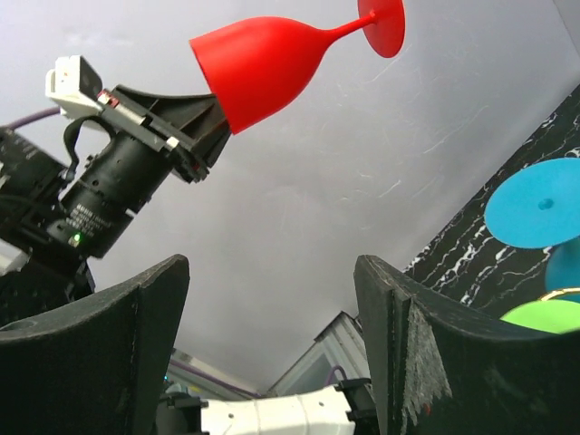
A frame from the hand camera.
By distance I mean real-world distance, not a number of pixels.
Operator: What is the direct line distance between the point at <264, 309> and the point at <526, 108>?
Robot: About 70.0 cm.
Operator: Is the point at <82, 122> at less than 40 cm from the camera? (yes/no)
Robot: Yes.
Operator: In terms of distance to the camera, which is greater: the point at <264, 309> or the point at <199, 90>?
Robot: The point at <264, 309>.
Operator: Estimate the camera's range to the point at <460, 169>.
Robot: About 75.4 cm.
